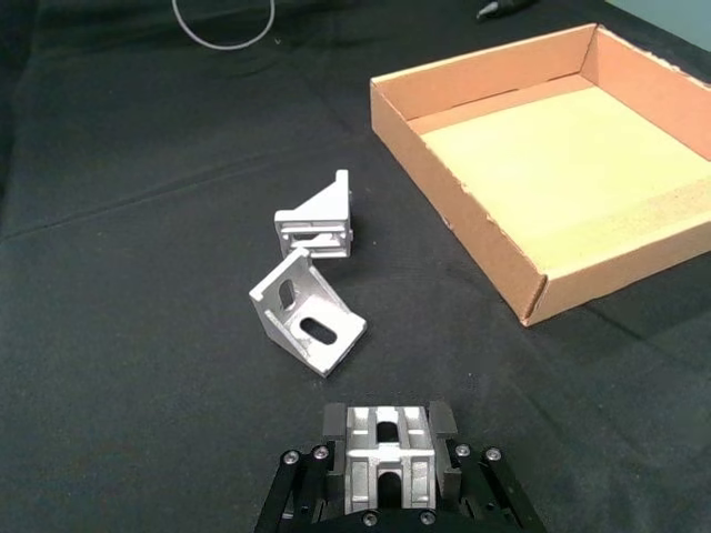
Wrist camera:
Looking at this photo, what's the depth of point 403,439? 0.144 m
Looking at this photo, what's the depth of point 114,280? 0.261 m
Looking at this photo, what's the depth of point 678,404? 0.201 m
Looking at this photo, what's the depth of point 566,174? 0.301 m
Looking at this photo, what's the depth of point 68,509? 0.186 m
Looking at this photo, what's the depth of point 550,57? 0.358 m
